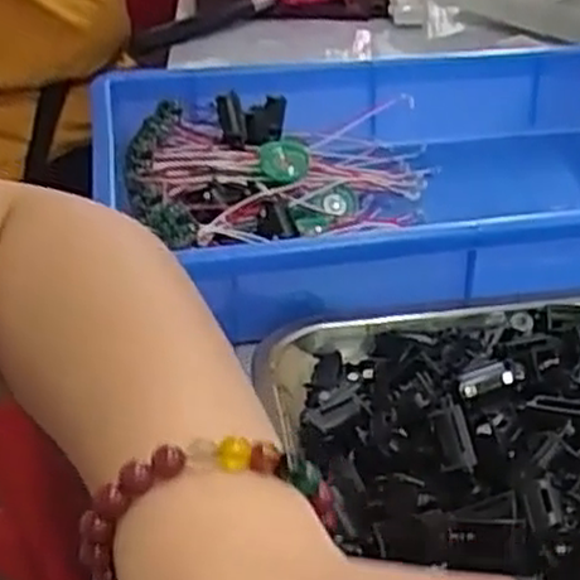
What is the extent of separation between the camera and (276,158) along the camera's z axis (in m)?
0.55

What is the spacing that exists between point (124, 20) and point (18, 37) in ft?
0.43

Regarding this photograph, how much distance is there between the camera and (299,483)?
0.23m

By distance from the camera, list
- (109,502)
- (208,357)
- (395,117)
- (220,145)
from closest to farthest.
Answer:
(109,502) < (208,357) < (220,145) < (395,117)

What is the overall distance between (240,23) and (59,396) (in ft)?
2.15

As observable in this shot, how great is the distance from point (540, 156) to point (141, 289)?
0.46 m

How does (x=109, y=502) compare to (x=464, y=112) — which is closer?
(x=109, y=502)

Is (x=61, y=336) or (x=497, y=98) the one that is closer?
(x=61, y=336)

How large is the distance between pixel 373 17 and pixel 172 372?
0.67 m

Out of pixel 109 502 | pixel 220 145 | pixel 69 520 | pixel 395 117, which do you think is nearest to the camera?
pixel 109 502

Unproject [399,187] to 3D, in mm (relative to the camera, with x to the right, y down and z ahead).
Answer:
(71, -65, 585)

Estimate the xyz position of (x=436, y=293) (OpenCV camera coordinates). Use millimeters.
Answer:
(80, 2, 483)

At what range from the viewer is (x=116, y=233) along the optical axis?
32.4 centimetres

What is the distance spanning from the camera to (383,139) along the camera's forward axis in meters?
0.65

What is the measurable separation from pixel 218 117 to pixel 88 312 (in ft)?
1.05

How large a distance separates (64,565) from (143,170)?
81.9 cm

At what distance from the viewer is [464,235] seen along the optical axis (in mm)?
447

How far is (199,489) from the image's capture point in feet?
0.69

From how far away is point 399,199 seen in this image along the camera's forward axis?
0.59 metres

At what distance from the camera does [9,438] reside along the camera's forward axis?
3.786 feet

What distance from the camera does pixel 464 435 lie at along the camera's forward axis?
33.5 centimetres

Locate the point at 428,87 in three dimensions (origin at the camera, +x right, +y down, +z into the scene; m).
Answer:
(0.098, -0.139, 0.644)

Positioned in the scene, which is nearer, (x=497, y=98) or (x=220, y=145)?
(x=220, y=145)
